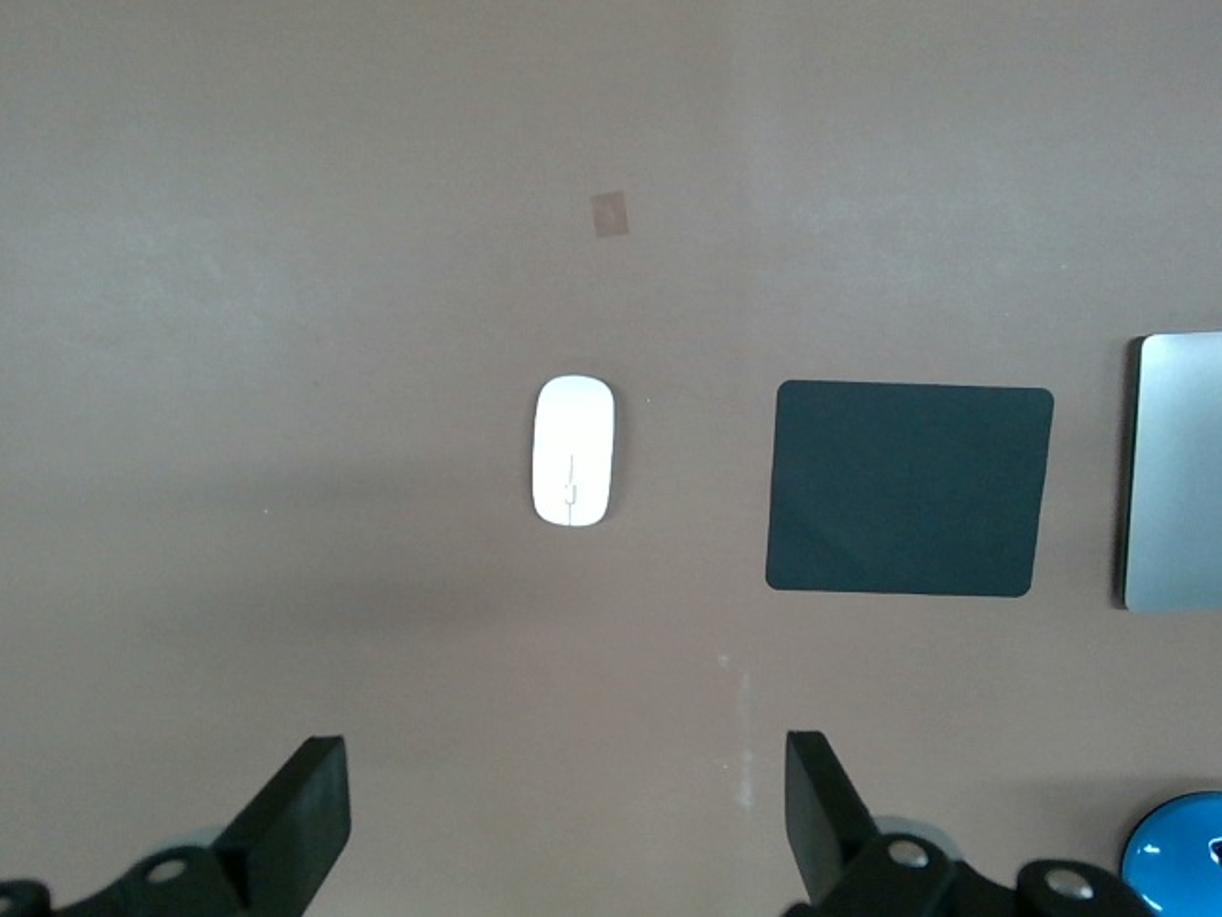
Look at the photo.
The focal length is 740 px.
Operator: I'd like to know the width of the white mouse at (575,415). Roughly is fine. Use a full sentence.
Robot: From the image, the width of the white mouse at (575,415) is estimated at 6 cm.
